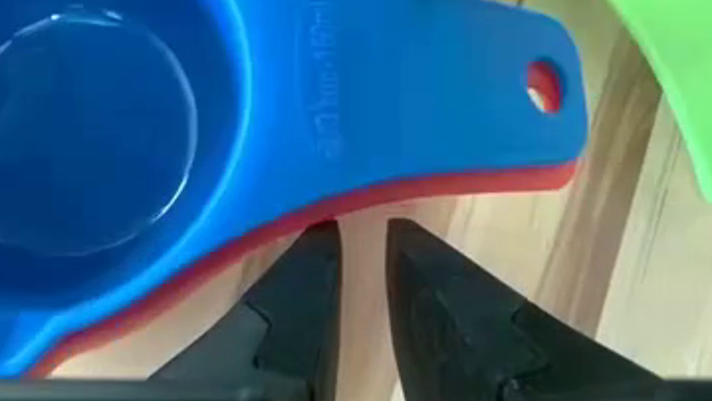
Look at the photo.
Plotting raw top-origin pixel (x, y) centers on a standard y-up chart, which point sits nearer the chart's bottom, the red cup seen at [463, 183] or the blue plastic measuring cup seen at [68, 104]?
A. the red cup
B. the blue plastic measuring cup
B
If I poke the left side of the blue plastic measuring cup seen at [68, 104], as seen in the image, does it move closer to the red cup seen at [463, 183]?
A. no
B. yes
B
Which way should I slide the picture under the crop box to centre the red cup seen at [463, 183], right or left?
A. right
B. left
B
